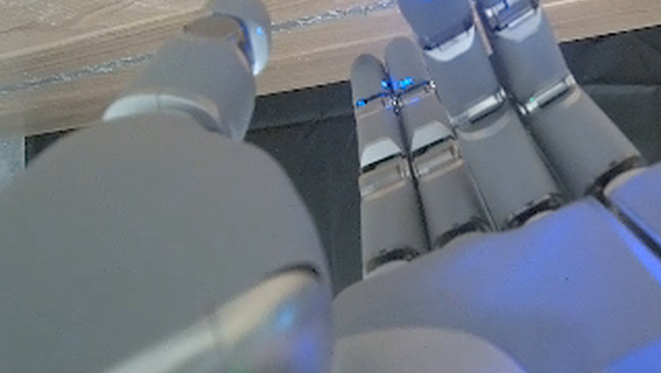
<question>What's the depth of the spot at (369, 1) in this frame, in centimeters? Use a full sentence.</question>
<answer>The estimated depth of the spot at (369, 1) from the camera is 40.9cm.</answer>
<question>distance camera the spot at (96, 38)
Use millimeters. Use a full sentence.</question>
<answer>Along the camera's viewing axis, the spot at (96, 38) is 493mm out.</answer>
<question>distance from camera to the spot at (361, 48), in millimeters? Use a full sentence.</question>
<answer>Measured from the camera, the spot at (361, 48) is 553mm away.</answer>
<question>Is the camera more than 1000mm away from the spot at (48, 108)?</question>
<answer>nope</answer>
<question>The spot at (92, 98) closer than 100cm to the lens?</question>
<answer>yep</answer>
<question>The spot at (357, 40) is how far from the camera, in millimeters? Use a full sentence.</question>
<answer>The camera is separated from the spot at (357, 40) by 521mm.</answer>
